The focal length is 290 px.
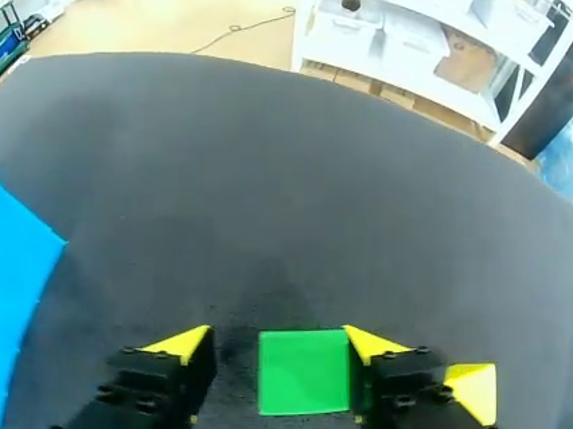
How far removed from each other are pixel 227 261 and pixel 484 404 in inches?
5.10

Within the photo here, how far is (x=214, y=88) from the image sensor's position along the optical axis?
178mm

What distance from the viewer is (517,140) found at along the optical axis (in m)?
1.131

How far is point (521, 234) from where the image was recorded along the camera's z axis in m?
0.141

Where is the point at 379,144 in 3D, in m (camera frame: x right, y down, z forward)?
(0.056, -0.043, 0.162)

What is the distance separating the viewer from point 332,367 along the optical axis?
0.298ft

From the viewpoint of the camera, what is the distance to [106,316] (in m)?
0.108

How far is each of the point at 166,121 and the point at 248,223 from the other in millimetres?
90

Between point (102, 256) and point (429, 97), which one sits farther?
point (429, 97)

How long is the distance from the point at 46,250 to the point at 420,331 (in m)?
0.194

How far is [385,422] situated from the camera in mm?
61

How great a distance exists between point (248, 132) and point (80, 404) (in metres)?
0.174

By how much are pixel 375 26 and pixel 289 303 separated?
1216 mm

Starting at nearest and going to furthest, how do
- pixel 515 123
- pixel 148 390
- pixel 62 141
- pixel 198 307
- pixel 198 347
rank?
pixel 148 390 → pixel 198 347 → pixel 198 307 → pixel 62 141 → pixel 515 123

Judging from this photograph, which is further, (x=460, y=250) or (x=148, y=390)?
(x=460, y=250)

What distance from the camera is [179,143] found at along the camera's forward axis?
6.07 inches

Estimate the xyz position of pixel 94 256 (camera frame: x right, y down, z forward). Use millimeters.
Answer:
(-98, 20, 120)

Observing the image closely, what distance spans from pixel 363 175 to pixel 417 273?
0.196 ft

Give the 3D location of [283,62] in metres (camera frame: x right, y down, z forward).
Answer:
(-0.018, -0.798, 1.339)

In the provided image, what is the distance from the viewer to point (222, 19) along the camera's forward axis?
5.182ft

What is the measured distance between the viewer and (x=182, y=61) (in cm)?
19.4

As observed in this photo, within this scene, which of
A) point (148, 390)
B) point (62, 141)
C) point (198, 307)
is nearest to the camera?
point (148, 390)

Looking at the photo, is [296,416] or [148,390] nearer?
[148,390]
